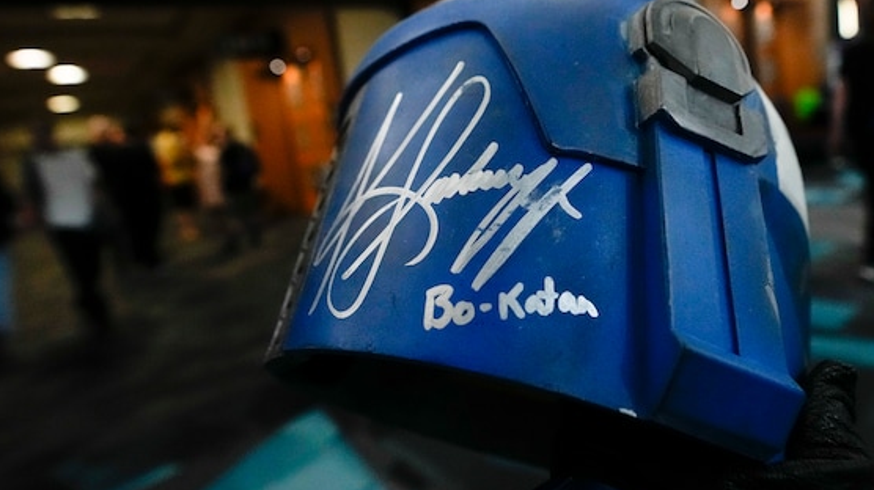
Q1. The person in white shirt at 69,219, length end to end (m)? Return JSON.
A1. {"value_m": 1.53}

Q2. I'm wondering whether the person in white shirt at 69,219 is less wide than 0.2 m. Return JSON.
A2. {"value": false}

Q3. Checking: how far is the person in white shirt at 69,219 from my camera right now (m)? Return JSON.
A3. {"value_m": 4.54}

